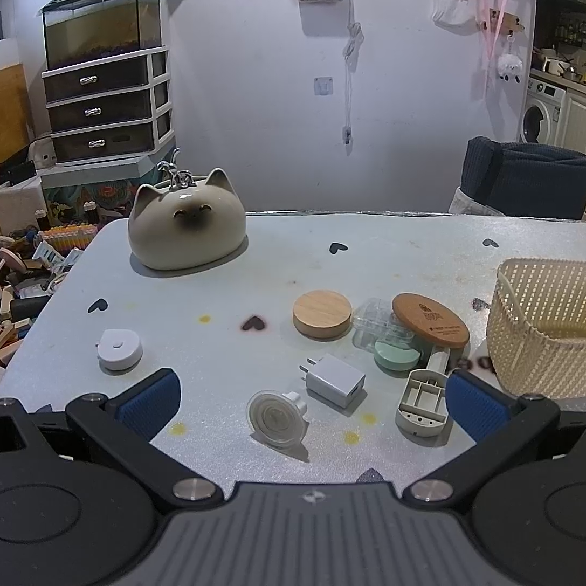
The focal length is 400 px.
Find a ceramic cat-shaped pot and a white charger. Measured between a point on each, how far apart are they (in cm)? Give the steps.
Ceramic cat-shaped pot: pixel (186, 227), depth ≈ 51.7 cm
White charger: pixel (335, 379), depth ≈ 36.9 cm
Offset in the image plane ≈ 24.9 cm
Depth offset = 51.7 − 36.9 = 14.8 cm
Straight-line distance = √(offset in the image plane² + depth offset²) = √(24.9² + 14.8²) = 29.0 cm
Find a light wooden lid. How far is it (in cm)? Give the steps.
Position in the image: (322, 313)
Edge pixels: (292, 314), (351, 314)
Size in the image = 351 − 292 = 59 px
Actual size ≈ 6.7 cm
Depth = focal length × actual size ÷ size in the image = 400 × 6.7 ÷ 59 = 45.4 cm
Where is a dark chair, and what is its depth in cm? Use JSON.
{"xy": [526, 179], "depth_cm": 80.3}
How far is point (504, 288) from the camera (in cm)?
37.4
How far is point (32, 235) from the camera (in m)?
0.89
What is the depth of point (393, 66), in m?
1.06
